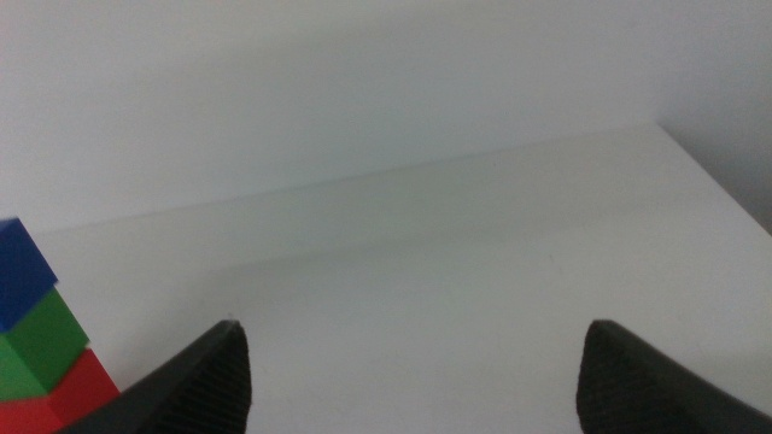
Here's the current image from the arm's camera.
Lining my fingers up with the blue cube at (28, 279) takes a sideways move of 22.0 centimeters to the left.
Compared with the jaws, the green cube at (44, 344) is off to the left.
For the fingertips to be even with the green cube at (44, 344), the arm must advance 18.3 centimeters.
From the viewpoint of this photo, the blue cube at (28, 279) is 32.6 centimeters away.
